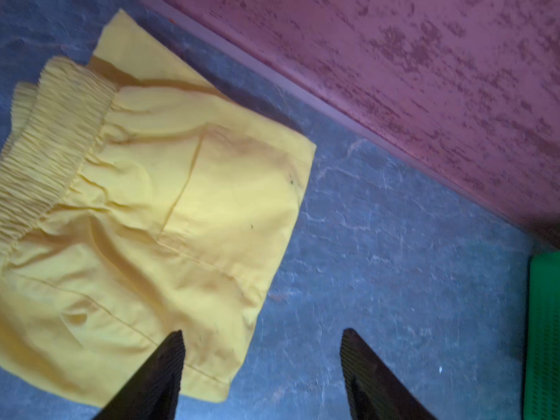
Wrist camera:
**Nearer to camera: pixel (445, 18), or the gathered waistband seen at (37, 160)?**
gathered waistband seen at (37, 160)

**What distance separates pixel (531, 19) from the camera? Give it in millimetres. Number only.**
227

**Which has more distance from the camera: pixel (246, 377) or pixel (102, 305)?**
pixel (246, 377)

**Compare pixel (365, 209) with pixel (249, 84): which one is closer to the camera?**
pixel (249, 84)

